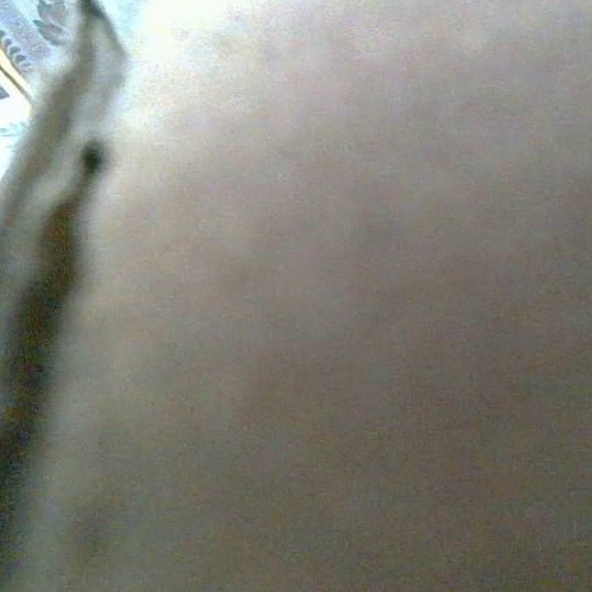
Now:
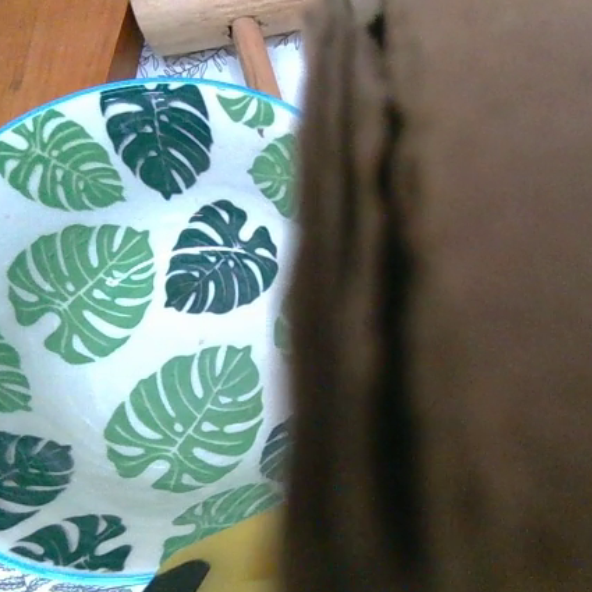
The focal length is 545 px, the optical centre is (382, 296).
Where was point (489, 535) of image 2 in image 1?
on the gripper
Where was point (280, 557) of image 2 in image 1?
on the gripper
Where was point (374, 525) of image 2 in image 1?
on the gripper
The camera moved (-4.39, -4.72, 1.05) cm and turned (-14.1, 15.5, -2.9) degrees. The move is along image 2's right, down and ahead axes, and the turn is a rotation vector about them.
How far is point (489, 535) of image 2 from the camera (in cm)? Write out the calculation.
In image 1: it moves with the camera, so can't triangulate
Estimated depth ≈ 7.1 cm
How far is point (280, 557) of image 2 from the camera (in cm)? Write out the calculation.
In image 1: it moves with the camera, so can't triangulate
Estimated depth ≈ 7.0 cm
